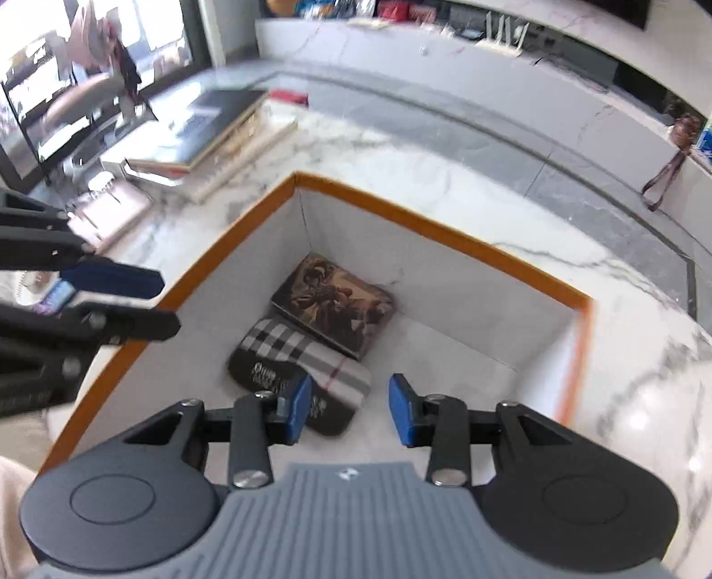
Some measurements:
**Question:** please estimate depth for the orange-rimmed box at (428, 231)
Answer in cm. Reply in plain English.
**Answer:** The orange-rimmed box at (428, 231) is at a depth of 20.8 centimetres.

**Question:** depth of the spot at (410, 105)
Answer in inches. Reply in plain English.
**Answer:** The distance from the camera to the spot at (410, 105) is 52.3 inches.

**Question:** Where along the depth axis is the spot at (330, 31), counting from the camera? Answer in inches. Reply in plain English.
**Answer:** The camera sees the spot at (330, 31) at a depth of 58.1 inches.

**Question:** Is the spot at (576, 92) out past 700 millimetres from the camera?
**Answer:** Yes.

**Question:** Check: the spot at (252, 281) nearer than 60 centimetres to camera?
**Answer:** Yes.

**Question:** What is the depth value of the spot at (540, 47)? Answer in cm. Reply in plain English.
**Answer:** Seen from the camera, the spot at (540, 47) lies at a depth of 104.3 centimetres.

